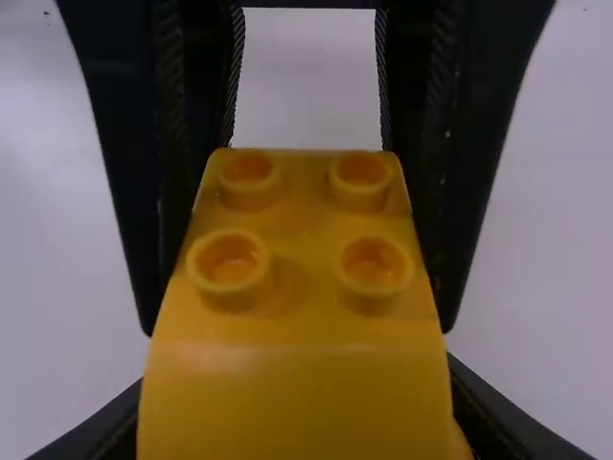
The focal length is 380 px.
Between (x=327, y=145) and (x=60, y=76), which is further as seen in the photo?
(x=60, y=76)

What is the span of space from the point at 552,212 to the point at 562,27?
0.736 feet

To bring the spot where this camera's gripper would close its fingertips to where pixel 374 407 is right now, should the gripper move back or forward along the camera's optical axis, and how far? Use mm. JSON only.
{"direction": "back", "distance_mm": 41}

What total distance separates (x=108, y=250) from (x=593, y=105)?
0.253m

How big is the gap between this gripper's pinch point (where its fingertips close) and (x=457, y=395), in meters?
0.037

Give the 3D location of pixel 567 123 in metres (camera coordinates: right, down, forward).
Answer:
(0.136, -0.058, 0.194)

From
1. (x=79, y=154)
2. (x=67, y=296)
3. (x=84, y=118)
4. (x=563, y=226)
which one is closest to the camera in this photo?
(x=67, y=296)

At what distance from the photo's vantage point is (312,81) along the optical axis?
22.1 cm

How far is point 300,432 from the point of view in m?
0.053

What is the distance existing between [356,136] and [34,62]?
21.3 centimetres

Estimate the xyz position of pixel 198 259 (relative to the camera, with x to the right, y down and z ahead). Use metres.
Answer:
(-0.018, 0.004, 0.061)

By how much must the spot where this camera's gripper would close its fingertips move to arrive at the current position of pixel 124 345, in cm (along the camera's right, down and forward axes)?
(-5.5, -0.2, 1.5)

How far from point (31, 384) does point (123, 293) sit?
34 millimetres

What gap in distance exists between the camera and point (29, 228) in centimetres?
14.1

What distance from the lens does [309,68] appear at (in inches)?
9.21

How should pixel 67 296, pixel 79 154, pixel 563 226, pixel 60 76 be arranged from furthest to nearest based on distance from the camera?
pixel 60 76 → pixel 79 154 → pixel 563 226 → pixel 67 296

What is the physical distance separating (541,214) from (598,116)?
3.82 inches

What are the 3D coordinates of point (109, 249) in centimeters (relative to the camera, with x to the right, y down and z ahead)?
(-7.1, 0.5, 13.4)

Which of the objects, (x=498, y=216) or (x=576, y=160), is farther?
(x=576, y=160)

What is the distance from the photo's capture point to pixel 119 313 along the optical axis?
117 mm

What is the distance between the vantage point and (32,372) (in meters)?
0.104

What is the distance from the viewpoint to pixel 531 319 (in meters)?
0.117

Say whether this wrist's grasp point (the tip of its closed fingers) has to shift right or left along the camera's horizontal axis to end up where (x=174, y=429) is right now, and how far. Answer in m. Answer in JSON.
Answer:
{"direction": "left", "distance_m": 0.020}

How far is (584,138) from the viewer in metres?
0.185

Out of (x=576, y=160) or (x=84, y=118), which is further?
(x=84, y=118)

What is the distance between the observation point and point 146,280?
6.2 cm

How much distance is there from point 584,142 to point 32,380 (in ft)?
0.794
